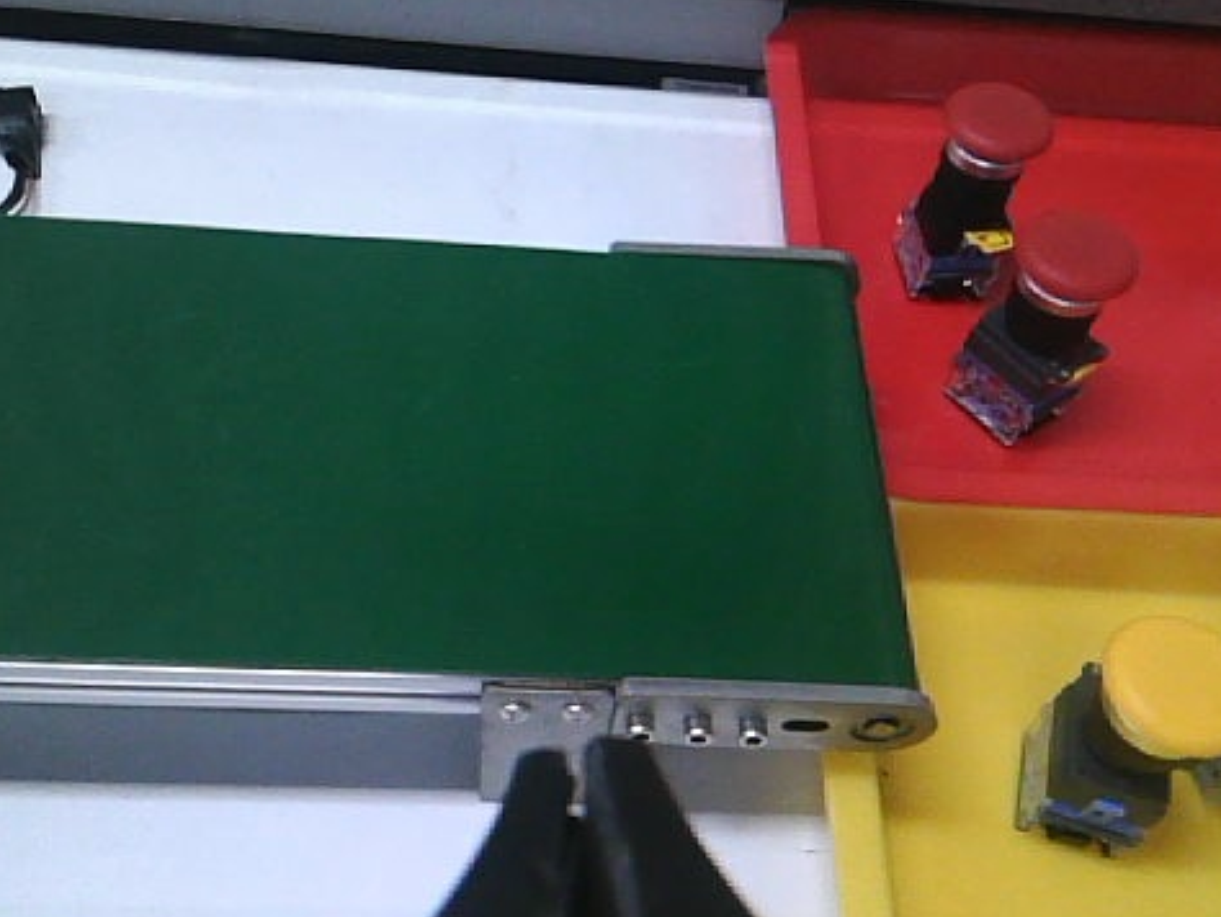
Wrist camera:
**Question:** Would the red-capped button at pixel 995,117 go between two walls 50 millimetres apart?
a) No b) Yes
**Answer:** b

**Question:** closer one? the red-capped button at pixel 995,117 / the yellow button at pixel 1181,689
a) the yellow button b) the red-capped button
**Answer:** a

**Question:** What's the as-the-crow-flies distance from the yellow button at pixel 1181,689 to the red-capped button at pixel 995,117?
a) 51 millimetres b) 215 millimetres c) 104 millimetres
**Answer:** b

